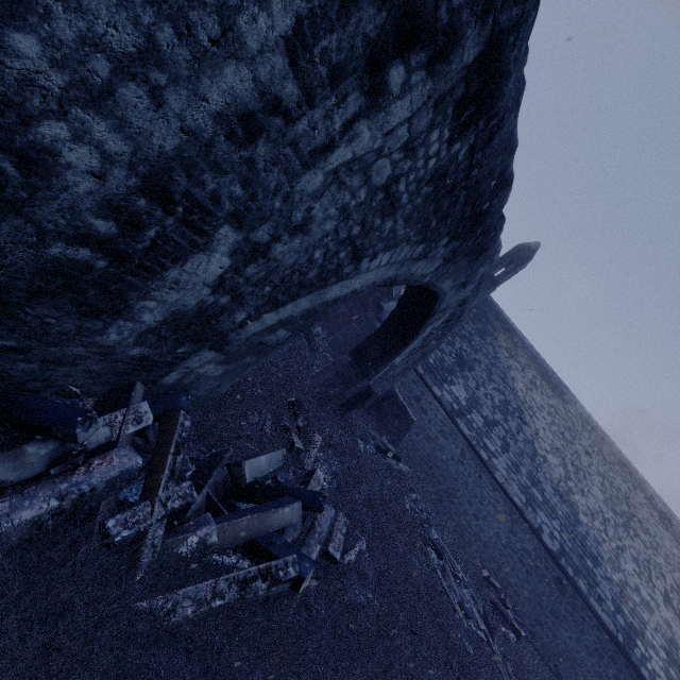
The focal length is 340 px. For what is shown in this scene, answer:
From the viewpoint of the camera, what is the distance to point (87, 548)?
1.97m

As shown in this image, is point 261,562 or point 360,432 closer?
point 261,562

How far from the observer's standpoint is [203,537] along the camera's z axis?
8.82ft

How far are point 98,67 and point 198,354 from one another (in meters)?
2.23

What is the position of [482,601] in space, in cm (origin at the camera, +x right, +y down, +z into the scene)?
(449, 823, 1069)

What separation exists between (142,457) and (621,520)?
66.5 ft

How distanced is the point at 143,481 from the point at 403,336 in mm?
5858

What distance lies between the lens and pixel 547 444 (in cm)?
1572

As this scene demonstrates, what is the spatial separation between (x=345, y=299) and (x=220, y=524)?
247 centimetres

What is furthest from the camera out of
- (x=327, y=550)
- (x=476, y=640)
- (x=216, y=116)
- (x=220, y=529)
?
(x=476, y=640)

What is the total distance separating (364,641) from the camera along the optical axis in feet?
12.6

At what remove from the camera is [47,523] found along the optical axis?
1909 mm

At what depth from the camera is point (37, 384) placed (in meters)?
2.17

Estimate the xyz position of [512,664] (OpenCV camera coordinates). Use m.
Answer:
(4.40, 8.27, 8.66)

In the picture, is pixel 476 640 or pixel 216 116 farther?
pixel 476 640

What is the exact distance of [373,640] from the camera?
3.74 metres

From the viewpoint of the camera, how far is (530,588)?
12.8 meters

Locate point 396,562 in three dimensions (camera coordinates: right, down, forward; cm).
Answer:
(102, 398, 608)

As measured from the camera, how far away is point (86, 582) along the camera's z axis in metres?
1.86

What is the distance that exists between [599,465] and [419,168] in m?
20.1

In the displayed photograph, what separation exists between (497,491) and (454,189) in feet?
45.0

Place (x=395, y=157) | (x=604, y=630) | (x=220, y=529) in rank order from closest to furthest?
1. (x=395, y=157)
2. (x=220, y=529)
3. (x=604, y=630)

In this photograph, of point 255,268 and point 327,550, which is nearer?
point 255,268
